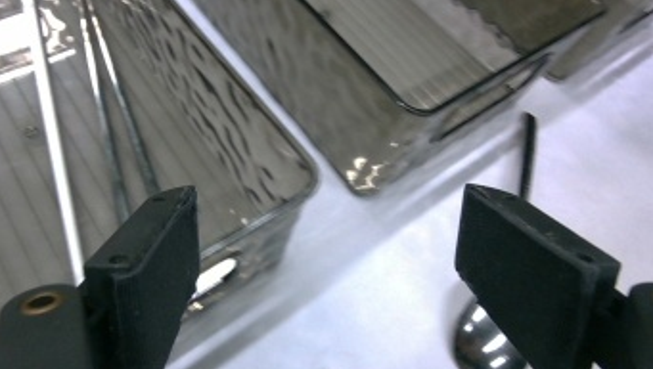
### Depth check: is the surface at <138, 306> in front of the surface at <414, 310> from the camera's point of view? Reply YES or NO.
YES

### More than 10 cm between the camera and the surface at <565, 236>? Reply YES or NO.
NO

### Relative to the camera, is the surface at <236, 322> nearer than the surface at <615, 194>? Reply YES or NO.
YES

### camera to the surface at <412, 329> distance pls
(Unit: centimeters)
20.2 cm

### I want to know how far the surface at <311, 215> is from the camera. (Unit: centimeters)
22.0 cm

